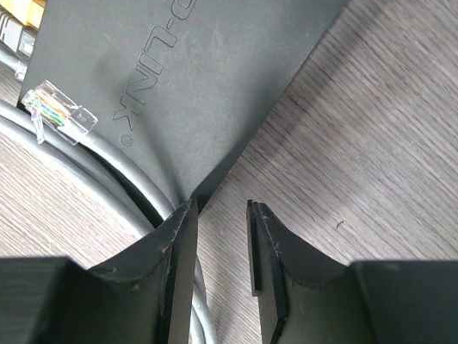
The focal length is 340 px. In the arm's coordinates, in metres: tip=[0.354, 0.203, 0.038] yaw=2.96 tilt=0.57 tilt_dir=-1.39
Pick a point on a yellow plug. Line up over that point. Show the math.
Yellow plug: at (24, 3)
Going straight down, the gripper lands at: (236, 187)
Gap right in the picture ~ -0.092 m
Gap up in the picture ~ 0.085 m
Picture right, in the arm's axes = (cos(yaw), sin(yaw)) = (cos(2.96), sin(2.96)) = (-0.984, 0.181)
Picture up, in the arm's axes = (-sin(yaw), cos(yaw)) = (-0.181, -0.984)
Move = gap right * picture right + gap up * picture up = -0.092 * (-0.984, 0.181) + 0.085 * (-0.181, -0.984) = (0.075, -0.100) m
New position = tip + move = (0.354, 0.203) + (0.075, -0.100) = (0.429, 0.103) m
Distance to move = sqrt(0.075**2 + (-0.100)**2) = 0.125 m
Lined up before the move (within 0.02 m)? 0.125 >= 0.02, so no
